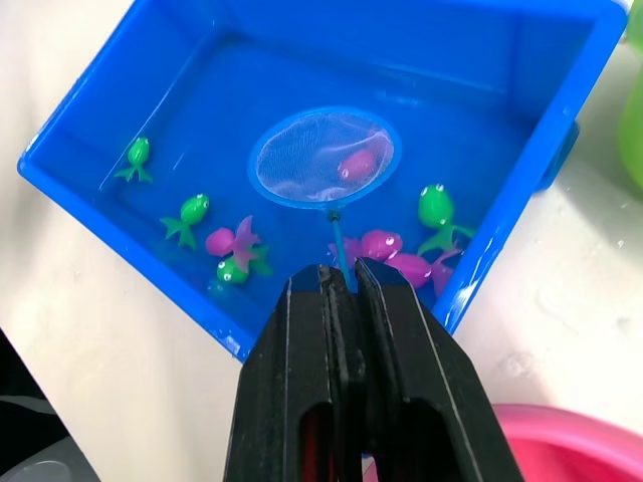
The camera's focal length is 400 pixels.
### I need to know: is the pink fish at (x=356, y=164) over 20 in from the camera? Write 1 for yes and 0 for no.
0

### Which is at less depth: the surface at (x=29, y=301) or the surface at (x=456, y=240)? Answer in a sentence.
Pretty sure it's the surface at (x=456, y=240).

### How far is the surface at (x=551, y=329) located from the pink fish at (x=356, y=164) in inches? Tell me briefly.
Close to 4.8 in.

